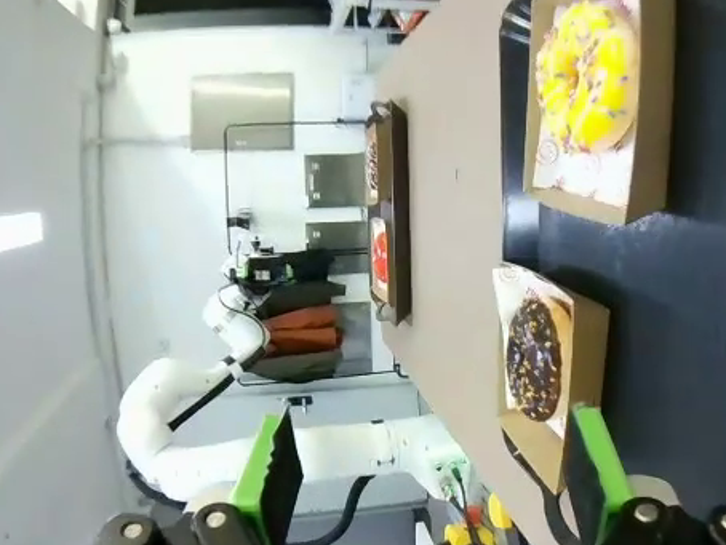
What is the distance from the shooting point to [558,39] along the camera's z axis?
32.9 centimetres

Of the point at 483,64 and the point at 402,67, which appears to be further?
the point at 402,67

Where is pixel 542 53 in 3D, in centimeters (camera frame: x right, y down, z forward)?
(11.7, -14.5, 35.1)

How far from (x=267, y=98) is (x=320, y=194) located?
0.806 metres

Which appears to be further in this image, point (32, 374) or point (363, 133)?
point (363, 133)

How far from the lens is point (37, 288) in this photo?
2.866 metres

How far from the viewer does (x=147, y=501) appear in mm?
4305

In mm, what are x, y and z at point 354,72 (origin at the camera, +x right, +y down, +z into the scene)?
(-82, -1470, 4107)

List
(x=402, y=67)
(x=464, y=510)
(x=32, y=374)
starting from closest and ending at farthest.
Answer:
(x=402, y=67), (x=464, y=510), (x=32, y=374)

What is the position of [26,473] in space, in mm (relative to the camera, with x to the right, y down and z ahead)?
(-1745, 1019, 2509)

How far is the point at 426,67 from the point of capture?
79.8 centimetres

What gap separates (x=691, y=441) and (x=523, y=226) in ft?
0.772

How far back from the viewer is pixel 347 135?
419.0 cm

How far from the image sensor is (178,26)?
385.8 cm

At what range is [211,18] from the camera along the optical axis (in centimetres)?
389.6

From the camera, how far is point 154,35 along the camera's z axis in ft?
12.500

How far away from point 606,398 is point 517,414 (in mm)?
112

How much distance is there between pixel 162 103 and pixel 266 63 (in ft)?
2.643

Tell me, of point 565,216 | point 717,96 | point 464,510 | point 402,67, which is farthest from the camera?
point 464,510

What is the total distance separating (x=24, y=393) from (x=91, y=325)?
42.05 inches

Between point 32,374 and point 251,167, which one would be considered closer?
point 32,374

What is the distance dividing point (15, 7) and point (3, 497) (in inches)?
93.48

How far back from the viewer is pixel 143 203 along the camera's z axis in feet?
13.085
